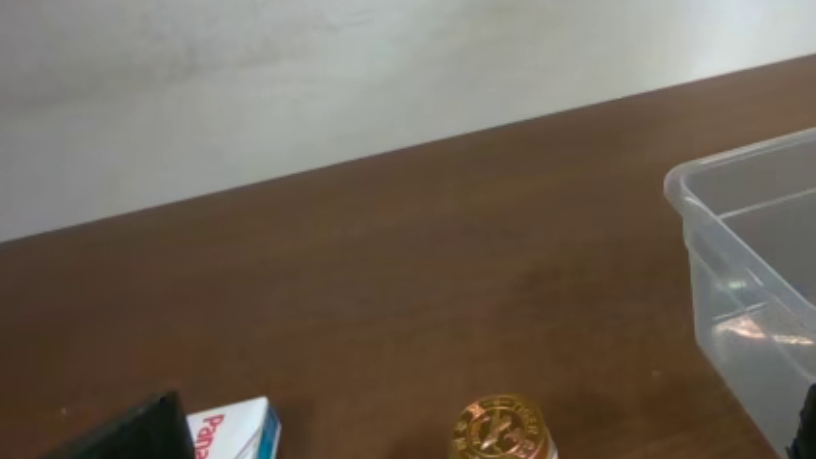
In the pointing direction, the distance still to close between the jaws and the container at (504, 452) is 9.9 centimeters.
